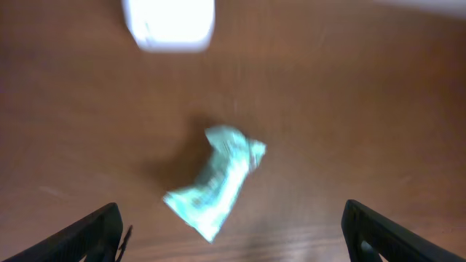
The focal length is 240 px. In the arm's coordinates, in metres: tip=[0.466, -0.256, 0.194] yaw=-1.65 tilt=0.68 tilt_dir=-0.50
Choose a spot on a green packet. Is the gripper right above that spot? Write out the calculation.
Green packet: pixel (201, 202)
Going straight down, the gripper lands at: (181, 183)
Error right in the picture ~ 0.014 m
Error up in the picture ~ -0.014 m
Picture right, in the arm's axes = (cos(yaw), sin(yaw)) = (cos(-1.65), sin(-1.65)) = (-0.079, -0.997)
Picture up, in the arm's axes = (-sin(yaw), cos(yaw)) = (0.997, -0.079)
Move = error right * picture right + error up * picture up = 0.014 * (-0.079, -0.997) + (-0.014) * (0.997, -0.079) = (-0.015, -0.013) m
Goal = tip + move = (0.466, -0.256) + (-0.015, -0.013) = (0.451, -0.269) m
Length of the move = sqrt((-0.015)**2 + (-0.013)**2) = 0.01985 m
Lined up (within 0.02 m)? 0.01985 < 0.02, so yes
